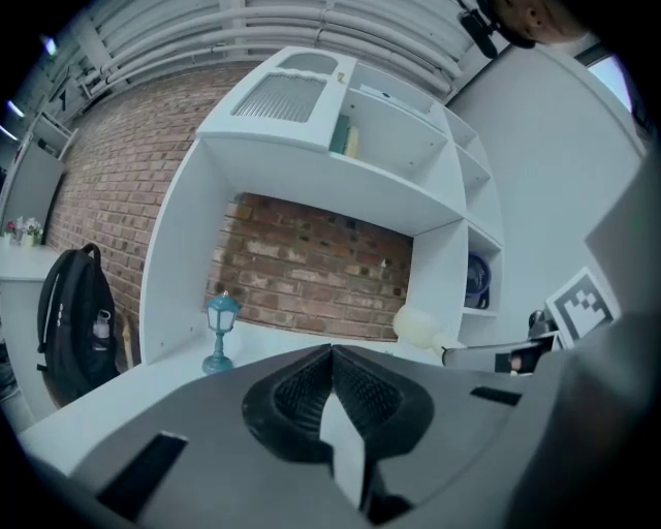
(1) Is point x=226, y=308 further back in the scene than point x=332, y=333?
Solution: no
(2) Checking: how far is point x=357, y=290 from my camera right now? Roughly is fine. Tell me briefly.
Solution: The depth is 0.62 meters.
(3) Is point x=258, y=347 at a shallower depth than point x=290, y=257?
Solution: yes
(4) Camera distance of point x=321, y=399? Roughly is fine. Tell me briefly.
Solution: Maybe 0.09 meters.
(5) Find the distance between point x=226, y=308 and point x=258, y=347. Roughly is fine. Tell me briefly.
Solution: Best guess: 0.23 meters.
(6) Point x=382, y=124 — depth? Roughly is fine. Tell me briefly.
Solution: Around 0.43 meters.
